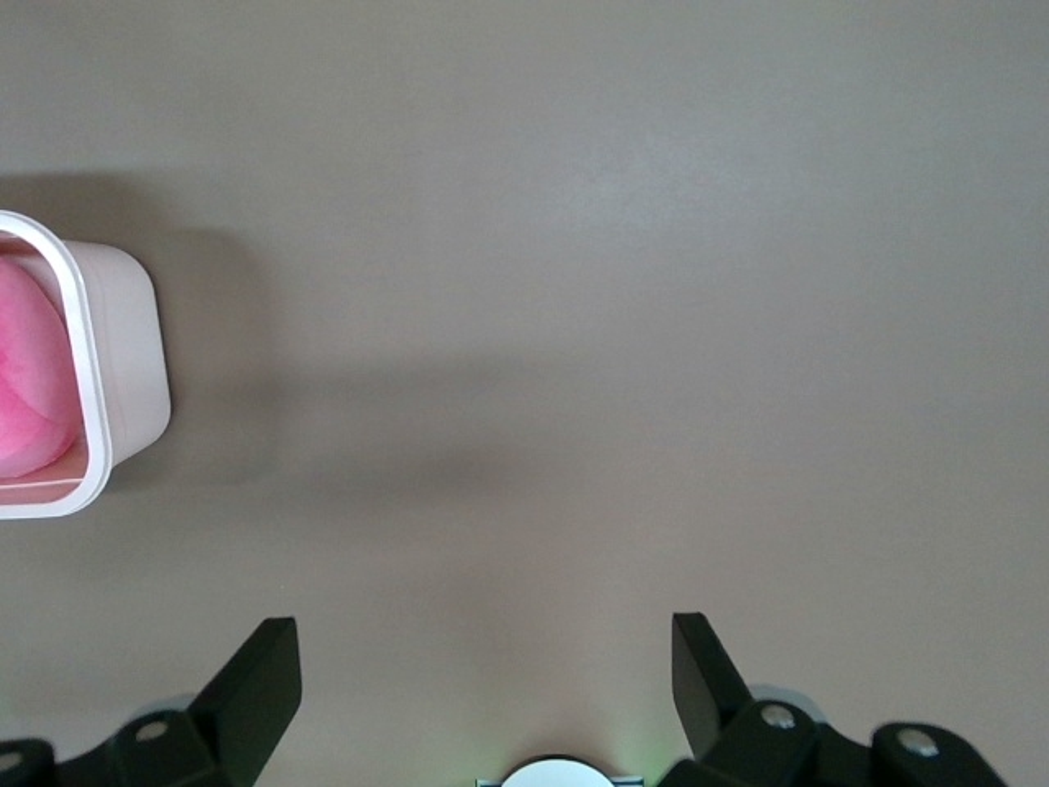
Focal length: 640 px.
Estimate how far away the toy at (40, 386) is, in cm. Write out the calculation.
Real span ≈ 15.2 cm
Edges: (40, 287), (40, 468)
Span in the image = 468 - 287 = 181 px
Depth = focal length · real span / span in the image = 640 · 15.2 / 181 = 53.7 cm
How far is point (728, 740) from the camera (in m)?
0.101
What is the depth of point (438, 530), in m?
0.638
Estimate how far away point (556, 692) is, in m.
0.671
